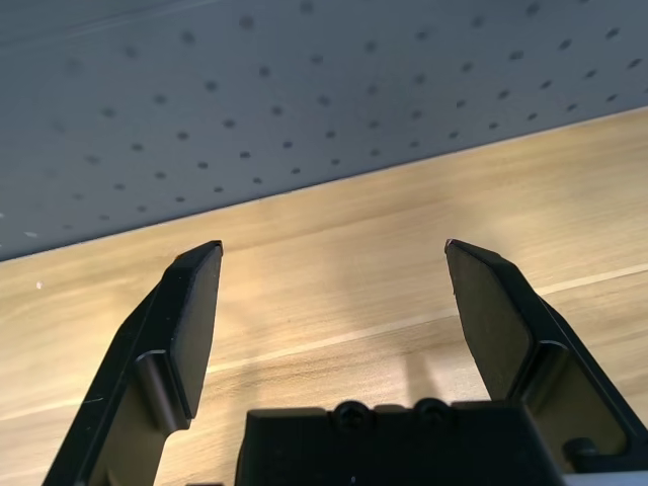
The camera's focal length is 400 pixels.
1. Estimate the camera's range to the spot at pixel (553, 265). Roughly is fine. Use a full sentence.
The spot at pixel (553, 265) appears at a camera distance of 21 centimetres.
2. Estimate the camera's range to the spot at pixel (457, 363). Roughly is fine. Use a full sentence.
The spot at pixel (457, 363) appears at a camera distance of 21 centimetres.
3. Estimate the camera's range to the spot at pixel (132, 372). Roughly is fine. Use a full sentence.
The spot at pixel (132, 372) appears at a camera distance of 7 centimetres.
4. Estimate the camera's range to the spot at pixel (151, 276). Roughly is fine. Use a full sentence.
The spot at pixel (151, 276) appears at a camera distance of 26 centimetres.
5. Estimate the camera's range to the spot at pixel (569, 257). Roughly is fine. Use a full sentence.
The spot at pixel (569, 257) appears at a camera distance of 21 centimetres.
